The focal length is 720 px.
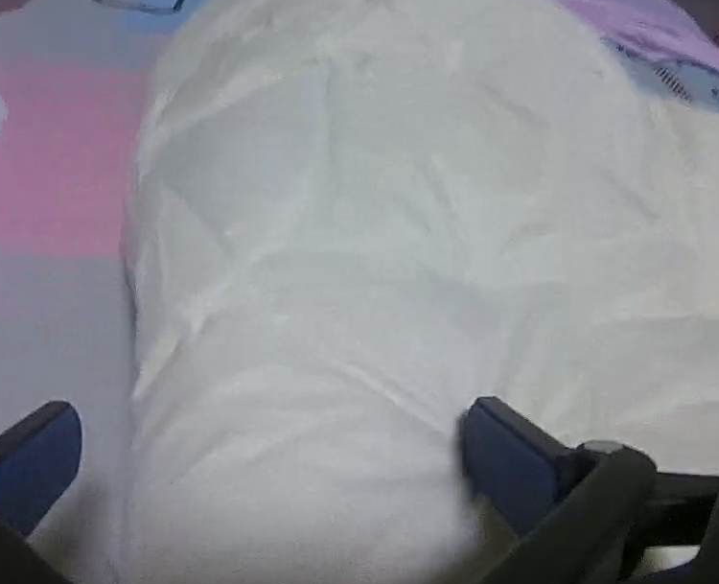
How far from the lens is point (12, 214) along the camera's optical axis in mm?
300

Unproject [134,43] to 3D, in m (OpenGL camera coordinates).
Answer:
(-0.150, 0.168, -0.445)

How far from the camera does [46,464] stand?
12.2 cm

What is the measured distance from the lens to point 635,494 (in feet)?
0.29

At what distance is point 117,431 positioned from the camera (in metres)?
0.23

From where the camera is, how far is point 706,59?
0.79m

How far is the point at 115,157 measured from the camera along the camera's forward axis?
13.79 inches

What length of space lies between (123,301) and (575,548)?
23.8 cm

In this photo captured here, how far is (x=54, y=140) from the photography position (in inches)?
13.67

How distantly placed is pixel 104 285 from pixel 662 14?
0.86m

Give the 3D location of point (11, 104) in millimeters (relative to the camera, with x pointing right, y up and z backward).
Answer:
(-197, 106, -362)

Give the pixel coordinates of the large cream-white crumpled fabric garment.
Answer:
(438, 206)

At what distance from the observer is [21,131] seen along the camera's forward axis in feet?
1.14

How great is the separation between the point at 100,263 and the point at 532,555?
0.26 m
